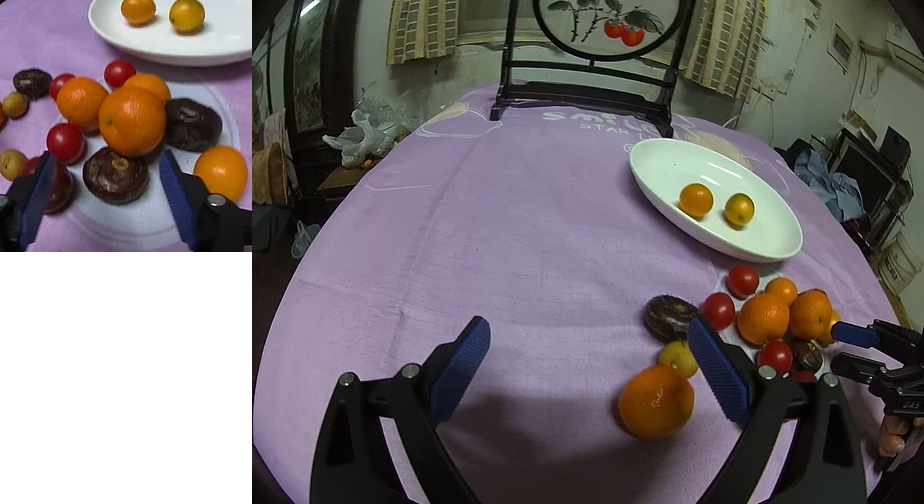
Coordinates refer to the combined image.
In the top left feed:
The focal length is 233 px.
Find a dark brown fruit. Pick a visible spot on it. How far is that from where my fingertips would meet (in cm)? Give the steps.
Where the fingertips would meet: at (110, 160), depth ≈ 12.9 cm
Dark brown fruit: at (115, 180), depth ≈ 13.7 cm
Ahead = object depth − fingertip depth = 13.7 − 12.9 = 0.8 cm
Right of the fingertips ≈ 0.3 cm
Down from the fingertips ≈ 1.5 cm
Straight-line distance = √(ahead² + right² + down²) = √(0.8² + 0.3² + 1.5²) = 1.7 cm
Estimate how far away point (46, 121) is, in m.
0.215
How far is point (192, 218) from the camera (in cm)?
7.0
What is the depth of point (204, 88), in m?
0.195
